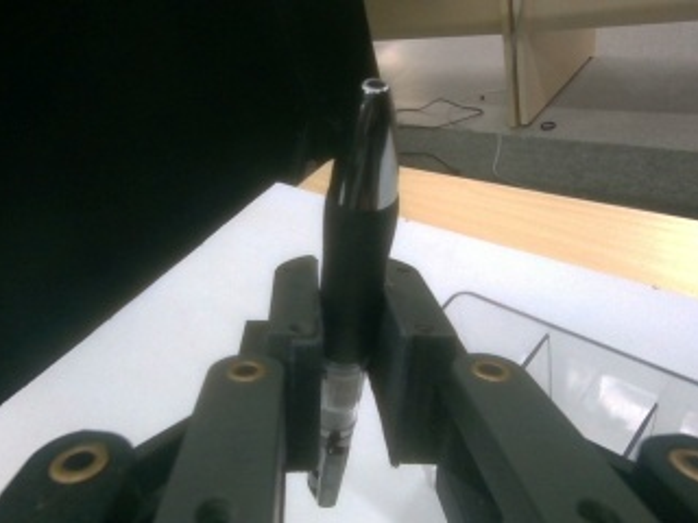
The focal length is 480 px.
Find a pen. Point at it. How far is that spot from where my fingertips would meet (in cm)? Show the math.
Where the fingertips would meet: at (337, 289), depth ~ 11.2 cm
Pen: at (360, 210), depth ~ 7.7 cm
Ahead = object depth - fingertip depth = 7.7 - 11.2 = -3.5 cm
Right of the fingertips ~ 0.1 cm
Down from the fingertips ~ -1.5 cm
Straight-line distance = sqrt(ahead**2 + right**2 + down**2) = sqrt((-3.5)**2 + 0.1**2 + (-1.5)**2) = 3.8 cm
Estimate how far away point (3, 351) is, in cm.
91.1
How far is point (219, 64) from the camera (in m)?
1.207
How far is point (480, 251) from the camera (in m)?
0.383
